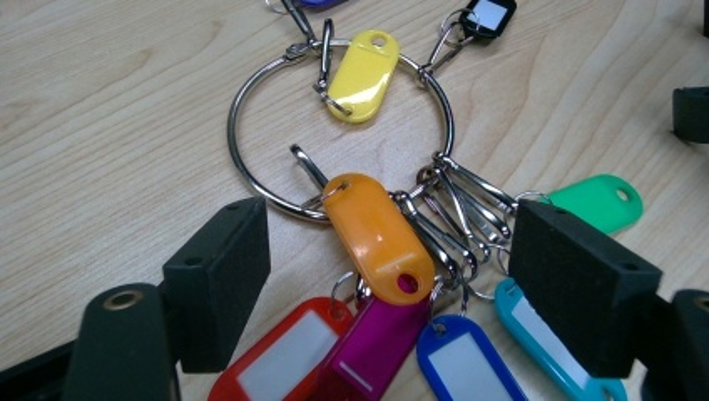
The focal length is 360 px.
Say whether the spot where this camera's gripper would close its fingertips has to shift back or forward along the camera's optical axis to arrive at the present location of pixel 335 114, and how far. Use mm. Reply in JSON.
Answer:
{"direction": "forward", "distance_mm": 30}

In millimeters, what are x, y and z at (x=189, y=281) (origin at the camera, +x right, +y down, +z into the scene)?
(-28, 14, 62)

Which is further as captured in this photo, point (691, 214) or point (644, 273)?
point (691, 214)

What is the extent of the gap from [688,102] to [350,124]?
135 millimetres

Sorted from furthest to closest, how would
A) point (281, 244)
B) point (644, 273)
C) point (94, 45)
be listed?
point (94, 45), point (281, 244), point (644, 273)

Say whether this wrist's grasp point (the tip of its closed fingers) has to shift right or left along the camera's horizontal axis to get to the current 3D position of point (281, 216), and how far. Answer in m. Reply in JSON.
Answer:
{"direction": "left", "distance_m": 0.035}

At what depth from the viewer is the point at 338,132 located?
14.4cm

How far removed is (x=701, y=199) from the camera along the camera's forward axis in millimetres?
145

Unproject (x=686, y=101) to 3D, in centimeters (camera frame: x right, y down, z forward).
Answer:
(13.2, -4.0, 14.4)

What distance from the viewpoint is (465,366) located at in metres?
0.105

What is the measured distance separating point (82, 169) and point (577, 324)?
15.6cm

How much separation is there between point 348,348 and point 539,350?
0.184ft

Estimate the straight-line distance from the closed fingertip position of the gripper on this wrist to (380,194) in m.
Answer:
0.011

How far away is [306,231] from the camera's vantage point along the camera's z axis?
0.125m

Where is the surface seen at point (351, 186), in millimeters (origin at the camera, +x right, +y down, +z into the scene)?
(-1, -5, 118)

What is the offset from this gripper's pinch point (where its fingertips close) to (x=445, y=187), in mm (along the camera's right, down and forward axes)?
(24, -12, 19)

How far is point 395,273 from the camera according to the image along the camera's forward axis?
4.13 inches

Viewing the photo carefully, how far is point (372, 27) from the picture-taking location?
0.172 meters

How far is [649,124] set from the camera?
160 millimetres

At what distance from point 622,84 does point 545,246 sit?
0.456 feet

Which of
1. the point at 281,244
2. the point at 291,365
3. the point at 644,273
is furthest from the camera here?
the point at 281,244

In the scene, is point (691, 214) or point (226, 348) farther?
point (691, 214)

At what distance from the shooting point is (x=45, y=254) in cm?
11.4

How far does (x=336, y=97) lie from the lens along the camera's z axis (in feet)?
0.467

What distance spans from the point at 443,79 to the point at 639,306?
0.123 meters

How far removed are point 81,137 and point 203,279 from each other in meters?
0.110
